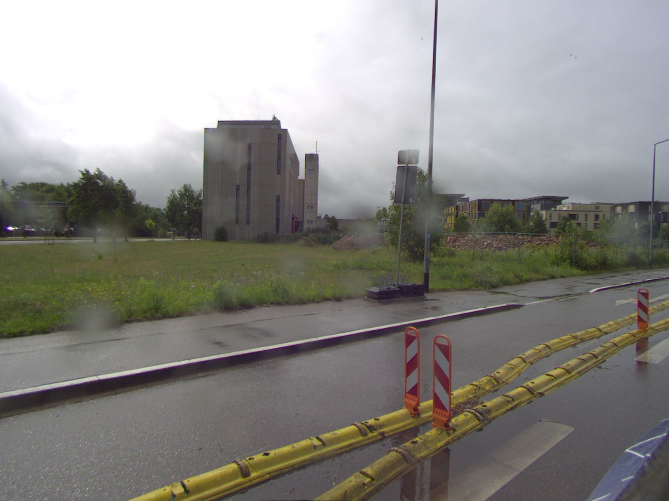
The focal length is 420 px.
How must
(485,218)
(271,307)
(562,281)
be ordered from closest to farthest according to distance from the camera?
(271,307) → (562,281) → (485,218)

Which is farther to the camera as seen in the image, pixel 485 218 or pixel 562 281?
pixel 485 218

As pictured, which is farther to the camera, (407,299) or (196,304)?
(407,299)

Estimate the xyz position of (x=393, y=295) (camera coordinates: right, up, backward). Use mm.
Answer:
(1378, -1023, -9921)

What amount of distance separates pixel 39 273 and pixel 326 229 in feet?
203

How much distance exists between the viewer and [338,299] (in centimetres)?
944

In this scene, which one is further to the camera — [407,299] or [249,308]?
[407,299]

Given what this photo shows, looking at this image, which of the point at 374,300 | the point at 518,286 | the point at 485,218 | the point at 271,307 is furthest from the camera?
the point at 485,218

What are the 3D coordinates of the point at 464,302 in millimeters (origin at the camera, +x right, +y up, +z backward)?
(3118, -1198, -10292)

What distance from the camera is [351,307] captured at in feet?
28.4

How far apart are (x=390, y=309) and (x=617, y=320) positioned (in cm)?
412

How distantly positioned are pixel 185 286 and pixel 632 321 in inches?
373

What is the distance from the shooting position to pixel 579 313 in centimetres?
933

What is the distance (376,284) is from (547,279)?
10.1 metres

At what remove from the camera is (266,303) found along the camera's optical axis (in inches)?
331

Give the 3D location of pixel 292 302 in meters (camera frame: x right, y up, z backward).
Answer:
(-0.88, -1.05, -8.69)

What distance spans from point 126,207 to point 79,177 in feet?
33.8

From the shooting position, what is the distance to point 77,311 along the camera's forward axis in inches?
238

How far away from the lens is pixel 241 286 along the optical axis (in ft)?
31.4

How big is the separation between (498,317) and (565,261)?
1582cm

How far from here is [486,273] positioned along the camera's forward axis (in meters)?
15.4

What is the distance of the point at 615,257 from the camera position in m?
26.0

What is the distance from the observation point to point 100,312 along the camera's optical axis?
19.5 feet
